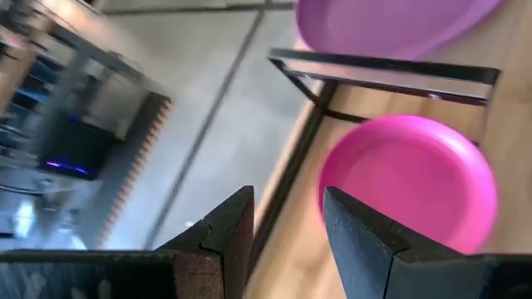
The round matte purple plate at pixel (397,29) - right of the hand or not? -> Yes.
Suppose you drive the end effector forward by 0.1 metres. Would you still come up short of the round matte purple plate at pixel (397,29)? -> Yes.
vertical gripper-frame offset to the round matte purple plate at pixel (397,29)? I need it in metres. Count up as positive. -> 0.079
